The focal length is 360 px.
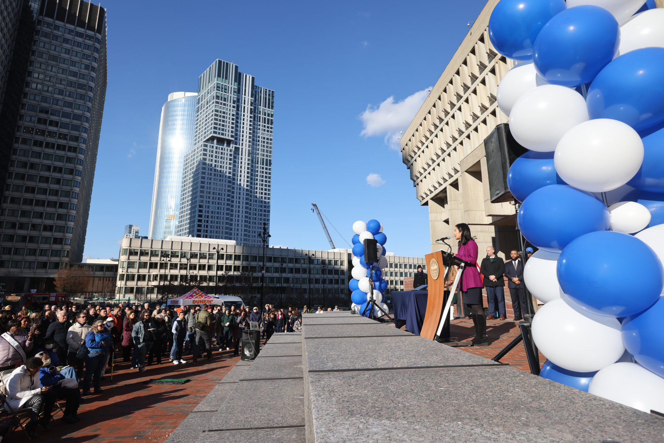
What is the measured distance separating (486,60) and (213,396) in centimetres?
2987

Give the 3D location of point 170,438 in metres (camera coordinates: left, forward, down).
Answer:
(1.51, 3.36, 2.03)

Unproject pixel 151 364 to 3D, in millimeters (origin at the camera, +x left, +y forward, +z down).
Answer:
(6938, 13836, 5485)

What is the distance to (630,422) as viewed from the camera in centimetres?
119

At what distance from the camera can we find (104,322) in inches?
444

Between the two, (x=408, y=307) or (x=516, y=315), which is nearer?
(x=408, y=307)

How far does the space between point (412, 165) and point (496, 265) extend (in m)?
36.4

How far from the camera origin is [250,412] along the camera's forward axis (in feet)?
10.5

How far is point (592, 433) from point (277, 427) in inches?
91.0

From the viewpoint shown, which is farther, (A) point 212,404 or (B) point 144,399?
(B) point 144,399

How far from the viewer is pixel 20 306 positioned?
3706cm

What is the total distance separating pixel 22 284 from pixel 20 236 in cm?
1034

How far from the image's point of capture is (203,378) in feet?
36.1

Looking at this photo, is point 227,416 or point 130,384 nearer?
point 227,416

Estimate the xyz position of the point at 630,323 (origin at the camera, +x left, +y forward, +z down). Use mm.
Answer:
(-2152, 2592, 733)

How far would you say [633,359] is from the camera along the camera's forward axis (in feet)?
9.13

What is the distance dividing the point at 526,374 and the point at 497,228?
28.2m

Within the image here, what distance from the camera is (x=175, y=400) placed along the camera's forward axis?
8.46 metres

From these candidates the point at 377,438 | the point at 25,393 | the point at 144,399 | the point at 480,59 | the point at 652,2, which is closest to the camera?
the point at 377,438

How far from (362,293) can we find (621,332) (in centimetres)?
1127

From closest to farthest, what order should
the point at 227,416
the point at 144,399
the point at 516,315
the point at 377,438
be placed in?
the point at 377,438 → the point at 227,416 → the point at 144,399 → the point at 516,315

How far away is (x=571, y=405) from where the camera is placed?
1.39m

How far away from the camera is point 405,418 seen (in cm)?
130
